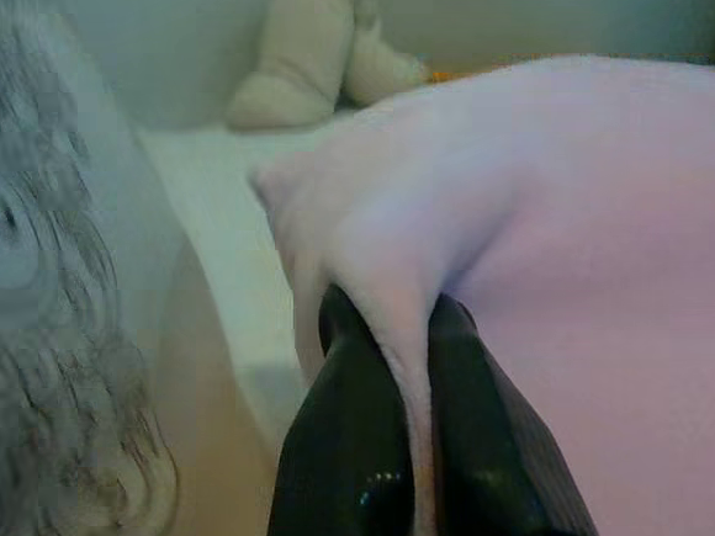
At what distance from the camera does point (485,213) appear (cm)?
10.7 cm
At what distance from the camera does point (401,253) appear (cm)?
8.4 cm
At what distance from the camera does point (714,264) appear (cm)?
11.6 cm
